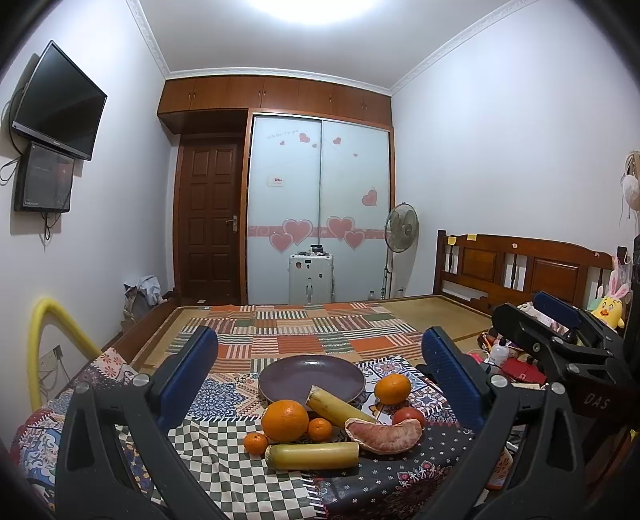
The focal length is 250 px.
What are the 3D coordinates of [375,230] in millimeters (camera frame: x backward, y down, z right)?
(-2507, -283, 562)

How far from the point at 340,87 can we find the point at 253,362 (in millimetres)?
2707

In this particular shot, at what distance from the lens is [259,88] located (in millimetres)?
2026

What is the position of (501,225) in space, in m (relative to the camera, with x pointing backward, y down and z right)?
(-1.221, -0.202, 1.127)

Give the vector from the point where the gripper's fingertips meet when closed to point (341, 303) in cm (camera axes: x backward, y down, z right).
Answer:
(-147.3, 26.8, 13.8)

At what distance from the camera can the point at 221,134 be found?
8.443ft

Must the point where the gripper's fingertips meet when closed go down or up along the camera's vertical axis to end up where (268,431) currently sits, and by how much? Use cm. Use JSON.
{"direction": "down", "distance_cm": 19.3}

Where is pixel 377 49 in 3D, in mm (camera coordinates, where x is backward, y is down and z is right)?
(-1612, -1920, 517)

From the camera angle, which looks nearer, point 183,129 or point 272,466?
point 272,466

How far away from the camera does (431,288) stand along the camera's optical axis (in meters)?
1.939

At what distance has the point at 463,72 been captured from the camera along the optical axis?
1.260m

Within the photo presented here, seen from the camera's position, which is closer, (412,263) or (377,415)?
(377,415)

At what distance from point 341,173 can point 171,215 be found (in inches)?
80.30

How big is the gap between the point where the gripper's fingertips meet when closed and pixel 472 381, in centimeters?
8.3

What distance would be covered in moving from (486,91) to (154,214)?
3196 millimetres

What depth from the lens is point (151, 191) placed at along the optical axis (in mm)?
2025

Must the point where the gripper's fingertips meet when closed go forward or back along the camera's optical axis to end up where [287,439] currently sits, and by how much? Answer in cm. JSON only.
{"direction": "forward", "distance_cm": 12.7}

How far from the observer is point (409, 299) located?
1731 mm

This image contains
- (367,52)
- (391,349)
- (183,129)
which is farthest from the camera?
(183,129)

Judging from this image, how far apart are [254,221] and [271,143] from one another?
79.9 cm

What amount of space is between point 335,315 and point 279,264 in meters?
1.089

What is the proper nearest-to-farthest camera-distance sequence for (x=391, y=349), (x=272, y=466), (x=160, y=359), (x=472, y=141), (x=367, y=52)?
(x=272, y=466) → (x=160, y=359) → (x=391, y=349) → (x=472, y=141) → (x=367, y=52)

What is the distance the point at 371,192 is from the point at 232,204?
1581 mm

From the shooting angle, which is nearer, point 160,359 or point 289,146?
point 160,359

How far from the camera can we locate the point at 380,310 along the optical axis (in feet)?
4.803

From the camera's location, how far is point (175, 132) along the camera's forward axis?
2.337 metres

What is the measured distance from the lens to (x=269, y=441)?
267 millimetres
